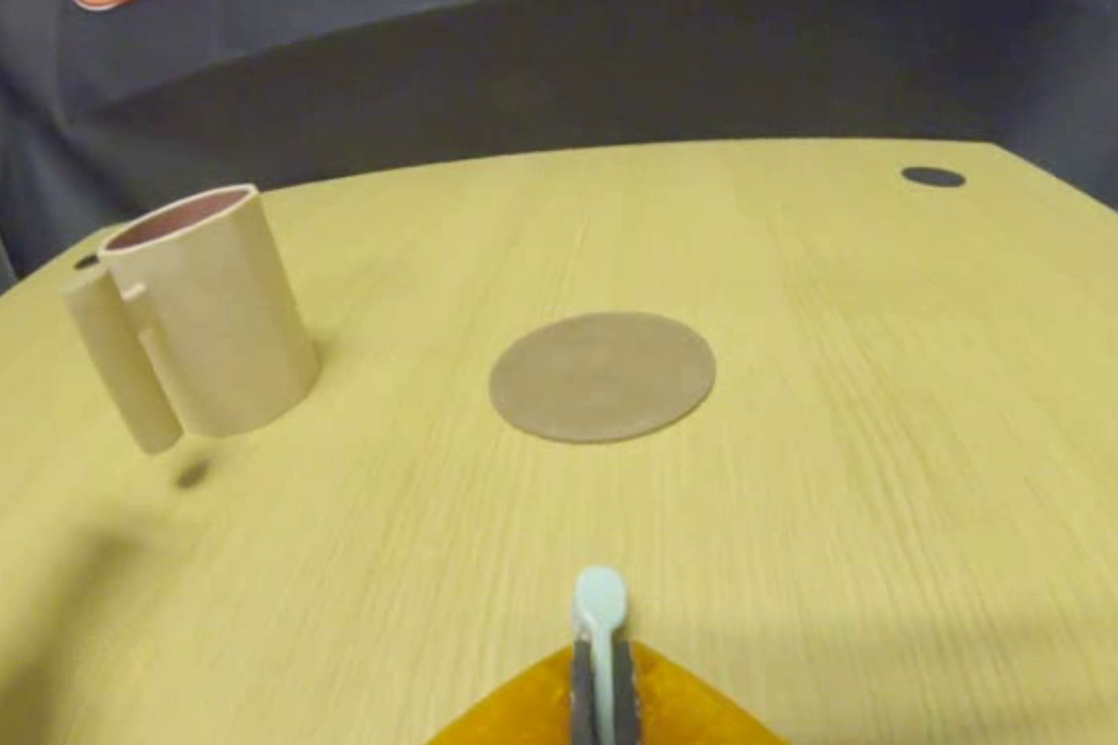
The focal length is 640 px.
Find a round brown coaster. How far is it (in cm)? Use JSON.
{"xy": [603, 377], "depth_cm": 25.3}
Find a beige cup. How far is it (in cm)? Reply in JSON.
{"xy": [212, 311], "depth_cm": 21.0}
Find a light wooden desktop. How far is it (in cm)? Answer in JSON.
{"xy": [967, 476], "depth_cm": 18.5}
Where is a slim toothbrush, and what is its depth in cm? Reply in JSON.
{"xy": [599, 607], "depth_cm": 15.0}
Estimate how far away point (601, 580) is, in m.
0.159
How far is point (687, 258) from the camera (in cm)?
35.0
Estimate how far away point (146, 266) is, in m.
0.185
